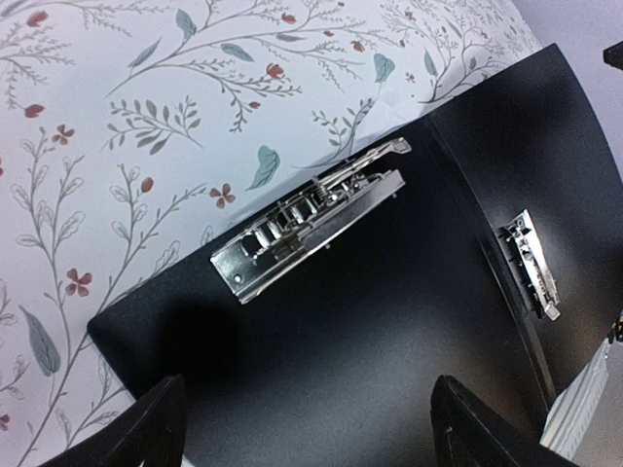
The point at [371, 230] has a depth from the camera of 19.0 cm.
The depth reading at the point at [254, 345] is 15.2 cm.
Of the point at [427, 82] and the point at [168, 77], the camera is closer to the point at [168, 77].
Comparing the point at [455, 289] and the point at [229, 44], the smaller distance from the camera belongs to the point at [229, 44].
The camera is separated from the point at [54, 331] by 11.7 cm.
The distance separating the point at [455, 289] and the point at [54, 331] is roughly 23.5 cm.
